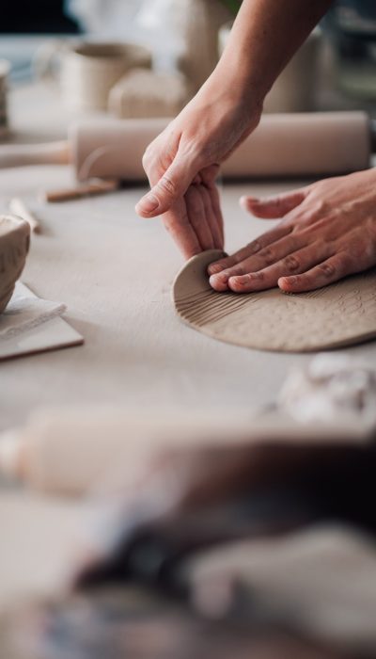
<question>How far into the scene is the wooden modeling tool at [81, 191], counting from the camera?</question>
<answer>106.0cm.</answer>
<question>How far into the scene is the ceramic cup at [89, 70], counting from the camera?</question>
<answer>128.2cm.</answer>
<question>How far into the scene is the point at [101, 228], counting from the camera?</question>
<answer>99.4cm.</answer>
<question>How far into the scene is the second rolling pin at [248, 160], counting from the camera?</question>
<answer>108.4cm.</answer>
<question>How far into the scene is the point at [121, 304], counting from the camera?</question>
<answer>86.0cm.</answer>
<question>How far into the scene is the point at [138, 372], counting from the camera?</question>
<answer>77.1cm.</answer>
